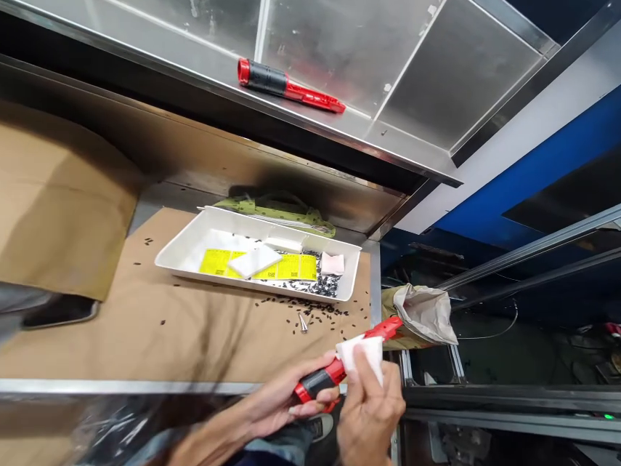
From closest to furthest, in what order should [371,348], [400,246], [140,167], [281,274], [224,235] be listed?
[371,348], [281,274], [224,235], [140,167], [400,246]

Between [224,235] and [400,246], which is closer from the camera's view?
[224,235]

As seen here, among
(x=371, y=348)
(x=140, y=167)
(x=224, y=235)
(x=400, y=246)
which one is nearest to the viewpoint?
(x=371, y=348)

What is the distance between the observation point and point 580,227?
497 mm

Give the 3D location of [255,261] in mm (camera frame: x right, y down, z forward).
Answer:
(-119, 92, 609)

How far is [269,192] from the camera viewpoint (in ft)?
2.297

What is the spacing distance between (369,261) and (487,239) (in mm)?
486

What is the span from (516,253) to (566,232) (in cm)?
16.9

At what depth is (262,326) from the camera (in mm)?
512

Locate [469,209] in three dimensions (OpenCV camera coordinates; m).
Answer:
(0.483, -0.096, 0.634)

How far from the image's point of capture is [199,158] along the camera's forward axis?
674mm

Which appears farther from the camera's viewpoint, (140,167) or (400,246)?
(400,246)

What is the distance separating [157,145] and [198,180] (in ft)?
0.392

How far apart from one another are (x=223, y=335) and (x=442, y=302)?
0.866 meters

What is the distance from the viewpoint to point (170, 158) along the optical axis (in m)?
0.700

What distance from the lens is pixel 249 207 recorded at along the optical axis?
1.941 feet

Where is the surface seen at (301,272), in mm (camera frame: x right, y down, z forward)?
(-15, 132, 612)

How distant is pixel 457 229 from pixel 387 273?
71.8cm

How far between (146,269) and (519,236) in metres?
1.099

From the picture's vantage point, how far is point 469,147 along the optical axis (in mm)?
438

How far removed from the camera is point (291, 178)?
661 mm

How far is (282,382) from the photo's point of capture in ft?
0.824
